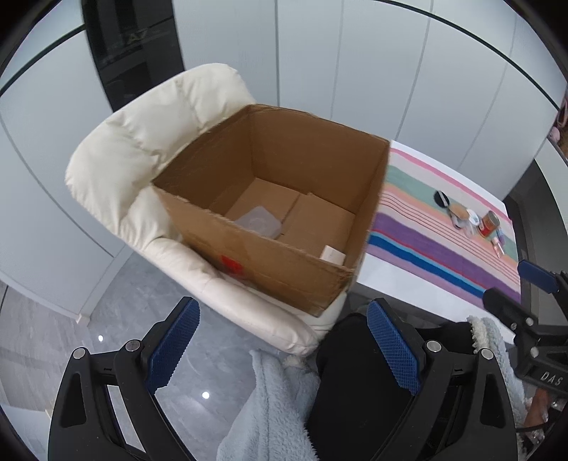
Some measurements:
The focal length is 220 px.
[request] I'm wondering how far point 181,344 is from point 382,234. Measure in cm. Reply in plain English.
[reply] The 3D distance between point 382,234 and point 181,344 comes to 44 cm.
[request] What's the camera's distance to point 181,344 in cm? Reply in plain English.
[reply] The camera sees point 181,344 at a depth of 8 cm.
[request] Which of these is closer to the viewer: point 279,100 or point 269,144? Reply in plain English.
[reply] Between point 279,100 and point 269,144, the one closer to the camera is point 269,144.
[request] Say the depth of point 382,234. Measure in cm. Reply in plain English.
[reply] The camera sees point 382,234 at a depth of 43 cm.
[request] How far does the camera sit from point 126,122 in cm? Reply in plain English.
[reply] The camera sees point 126,122 at a depth of 31 cm.
